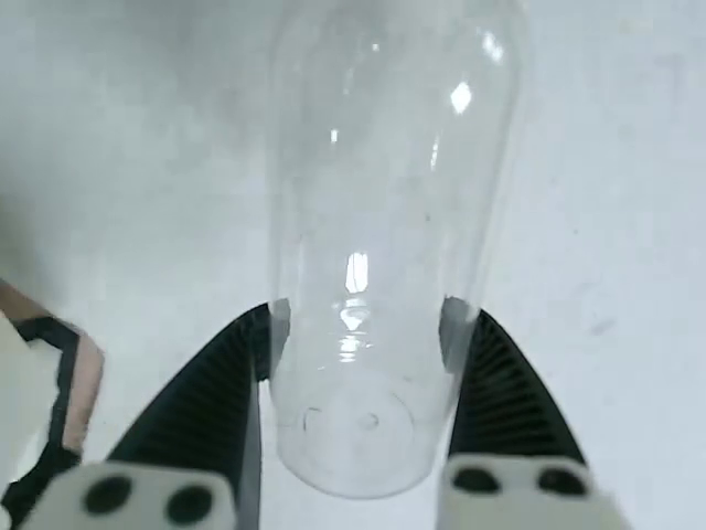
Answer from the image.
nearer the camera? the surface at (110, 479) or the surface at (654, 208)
surface at (110, 479)

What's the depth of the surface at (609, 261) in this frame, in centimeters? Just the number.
21.1

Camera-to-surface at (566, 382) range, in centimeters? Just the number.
23.1

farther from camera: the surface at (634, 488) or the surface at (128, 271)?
surface at (634, 488)

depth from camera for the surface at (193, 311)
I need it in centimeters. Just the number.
21.3

